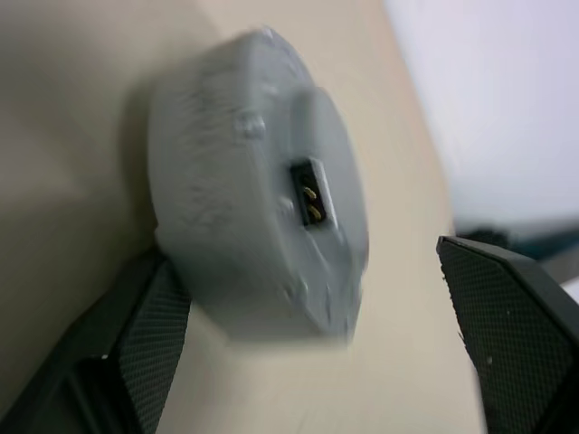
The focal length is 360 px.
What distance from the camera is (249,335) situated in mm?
89

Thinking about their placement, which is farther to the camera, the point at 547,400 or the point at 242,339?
the point at 242,339

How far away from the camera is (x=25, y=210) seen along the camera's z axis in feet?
0.213

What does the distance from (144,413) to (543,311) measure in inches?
2.93

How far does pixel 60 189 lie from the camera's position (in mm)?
70

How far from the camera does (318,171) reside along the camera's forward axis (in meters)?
0.078

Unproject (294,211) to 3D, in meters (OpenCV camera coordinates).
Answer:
(0.001, -0.002, 0.076)

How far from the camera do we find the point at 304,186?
3.10 inches

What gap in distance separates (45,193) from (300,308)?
56 mm

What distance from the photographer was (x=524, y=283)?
2.64 inches

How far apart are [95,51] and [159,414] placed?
8.0 centimetres

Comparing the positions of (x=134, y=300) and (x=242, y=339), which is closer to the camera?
(x=134, y=300)

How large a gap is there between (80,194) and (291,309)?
51 mm

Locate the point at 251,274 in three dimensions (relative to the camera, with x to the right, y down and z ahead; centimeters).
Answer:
(-0.8, 1.1, 7.3)

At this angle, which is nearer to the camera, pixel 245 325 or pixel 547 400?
pixel 547 400

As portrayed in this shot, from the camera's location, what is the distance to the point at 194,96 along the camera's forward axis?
7.7 centimetres

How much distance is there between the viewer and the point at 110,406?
6.0 cm

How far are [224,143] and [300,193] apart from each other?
0.78 inches

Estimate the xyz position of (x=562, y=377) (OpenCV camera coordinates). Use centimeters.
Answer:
(4.5, 2.6, 5.8)

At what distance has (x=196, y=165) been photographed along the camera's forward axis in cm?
7.2

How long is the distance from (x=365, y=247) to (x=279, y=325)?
0.044 m
